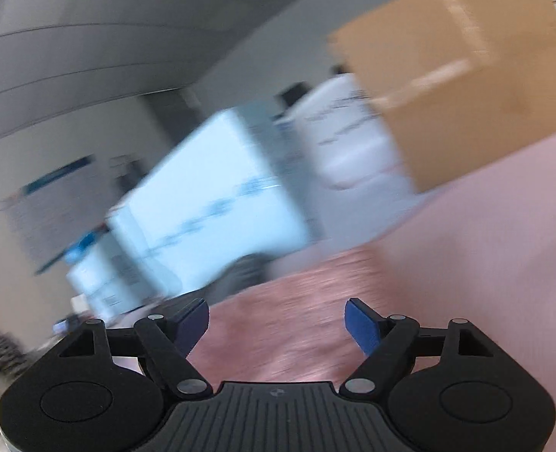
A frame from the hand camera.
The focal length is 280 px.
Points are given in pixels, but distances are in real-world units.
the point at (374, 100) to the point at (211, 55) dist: 438.6 centimeters
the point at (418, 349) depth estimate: 7.7 centimeters
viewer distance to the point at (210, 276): 63.5 centimeters
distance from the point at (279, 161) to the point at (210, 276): 30.9 centimeters
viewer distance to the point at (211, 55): 379.4 centimeters
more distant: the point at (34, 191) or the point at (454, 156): the point at (34, 191)
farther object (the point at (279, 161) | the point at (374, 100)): the point at (279, 161)
